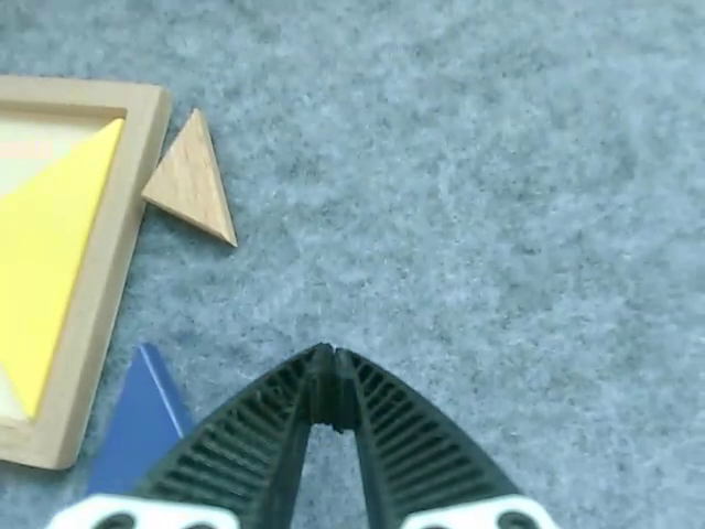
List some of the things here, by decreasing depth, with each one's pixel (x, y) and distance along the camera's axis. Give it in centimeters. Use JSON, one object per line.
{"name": "yellow triangle block", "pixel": [46, 223], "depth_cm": 15.6}
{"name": "wooden triangle block", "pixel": [186, 183], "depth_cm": 15.4}
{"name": "wooden tray", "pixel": [52, 438], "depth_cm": 13.9}
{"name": "blue triangle block", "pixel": [150, 417], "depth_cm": 13.7}

